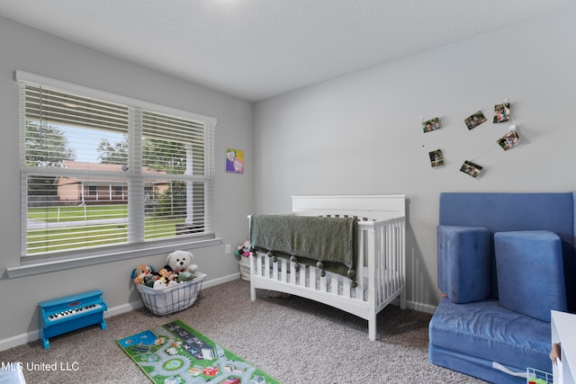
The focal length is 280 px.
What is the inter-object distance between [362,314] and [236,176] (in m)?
2.13

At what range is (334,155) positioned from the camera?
9.57 ft

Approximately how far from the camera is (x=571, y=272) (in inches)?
68.6

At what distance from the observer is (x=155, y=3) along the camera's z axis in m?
1.76

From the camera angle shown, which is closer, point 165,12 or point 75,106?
point 165,12

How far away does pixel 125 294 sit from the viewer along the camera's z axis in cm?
247

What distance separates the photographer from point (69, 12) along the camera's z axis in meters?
1.85

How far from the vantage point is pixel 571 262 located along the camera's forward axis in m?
1.75

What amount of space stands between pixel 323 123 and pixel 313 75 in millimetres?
489

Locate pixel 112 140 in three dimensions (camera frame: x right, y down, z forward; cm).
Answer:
(-151, -44, 244)

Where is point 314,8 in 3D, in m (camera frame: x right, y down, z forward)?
(0.17, -1.18, 1.83)

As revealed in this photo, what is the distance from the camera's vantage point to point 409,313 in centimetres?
235

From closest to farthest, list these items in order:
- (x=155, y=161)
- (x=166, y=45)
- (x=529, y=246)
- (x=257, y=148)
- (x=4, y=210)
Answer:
1. (x=529, y=246)
2. (x=4, y=210)
3. (x=166, y=45)
4. (x=155, y=161)
5. (x=257, y=148)

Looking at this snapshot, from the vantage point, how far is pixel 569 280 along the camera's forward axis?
175 centimetres

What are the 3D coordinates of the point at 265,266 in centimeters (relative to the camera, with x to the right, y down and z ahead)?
(-20, 68, 258)

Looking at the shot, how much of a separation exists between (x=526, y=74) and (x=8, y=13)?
3.52 m

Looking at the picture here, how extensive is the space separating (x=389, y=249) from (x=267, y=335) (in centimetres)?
113

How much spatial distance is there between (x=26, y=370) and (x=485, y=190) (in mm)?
3211

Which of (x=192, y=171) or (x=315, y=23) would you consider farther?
(x=192, y=171)

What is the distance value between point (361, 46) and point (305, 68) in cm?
59

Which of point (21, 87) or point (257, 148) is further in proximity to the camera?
point (257, 148)

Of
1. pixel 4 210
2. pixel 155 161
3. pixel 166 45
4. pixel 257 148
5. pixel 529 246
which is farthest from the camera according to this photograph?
pixel 257 148

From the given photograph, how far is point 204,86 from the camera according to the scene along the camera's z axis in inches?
122
